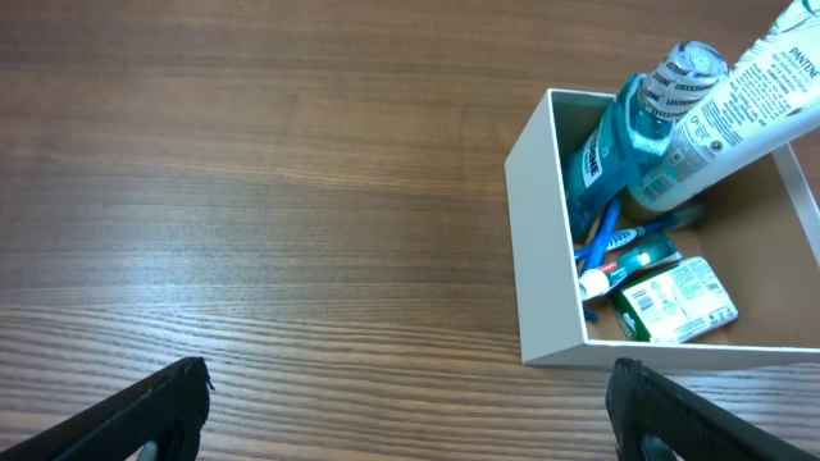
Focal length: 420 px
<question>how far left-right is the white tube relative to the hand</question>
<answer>0.221 metres to the right</answer>
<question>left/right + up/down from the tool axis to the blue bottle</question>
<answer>0.136 metres to the right and 0.004 metres up</answer>
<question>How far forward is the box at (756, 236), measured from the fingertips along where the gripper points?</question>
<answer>about 0.222 metres</answer>
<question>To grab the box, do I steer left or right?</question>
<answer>right</answer>
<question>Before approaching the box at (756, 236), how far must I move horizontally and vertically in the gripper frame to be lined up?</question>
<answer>0.275 metres to the right and 0.075 metres down</answer>
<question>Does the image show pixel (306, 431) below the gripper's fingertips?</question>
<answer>yes</answer>
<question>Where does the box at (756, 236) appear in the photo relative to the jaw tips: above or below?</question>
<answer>above</answer>
